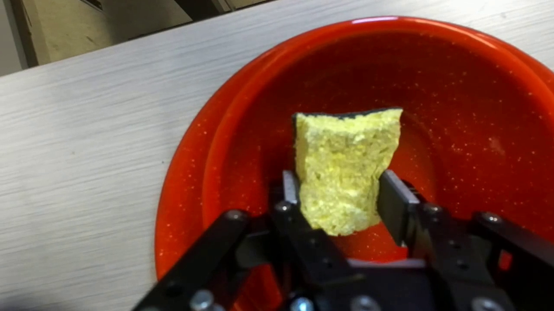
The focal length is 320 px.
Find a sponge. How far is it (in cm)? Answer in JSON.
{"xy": [348, 151], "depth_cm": 14.9}
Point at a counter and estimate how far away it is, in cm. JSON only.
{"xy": [87, 151], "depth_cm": 20.5}
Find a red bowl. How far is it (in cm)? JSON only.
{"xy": [471, 82], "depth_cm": 16.0}
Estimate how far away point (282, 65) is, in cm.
15.6
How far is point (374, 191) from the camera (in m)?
0.16
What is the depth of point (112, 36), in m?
1.15
